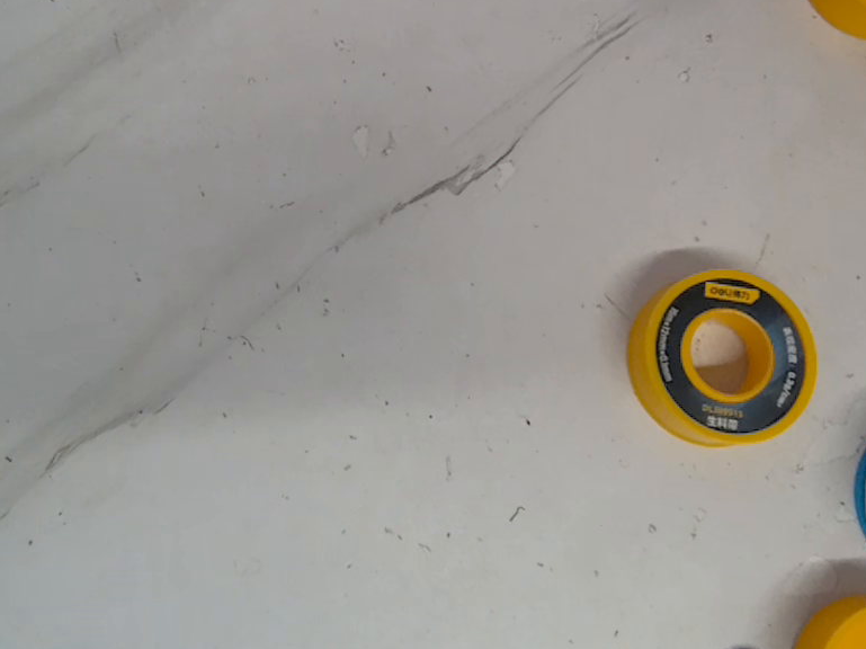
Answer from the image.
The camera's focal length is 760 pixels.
Q1. How far from the camera would you say the black-and-yellow sealing-tape spool located at 708,416 is in mm? Number only.
A1. 246

Q2. Find the true width of the black-and-yellow sealing-tape spool located at 708,416. I need it in mm. Number only.
A2. 59

